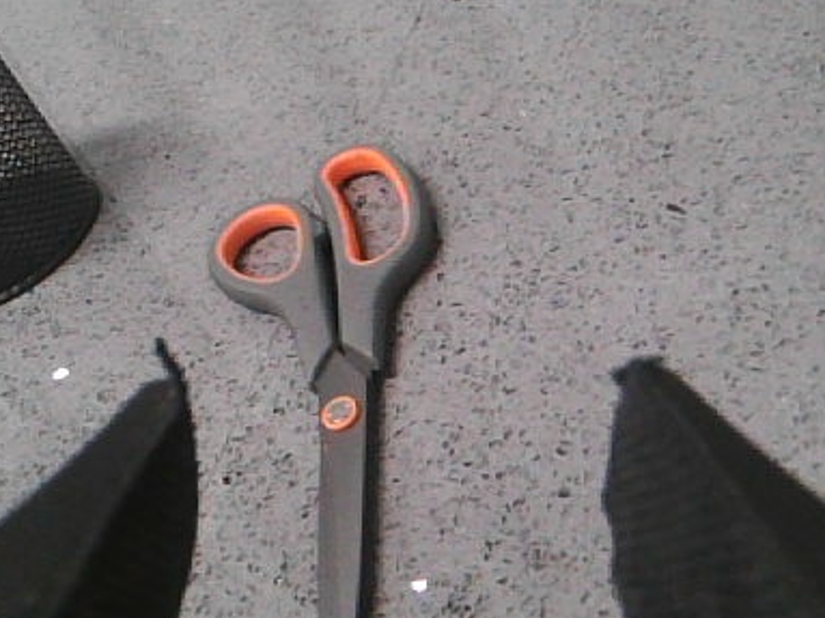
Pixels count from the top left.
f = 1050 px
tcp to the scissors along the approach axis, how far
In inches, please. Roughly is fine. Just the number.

8

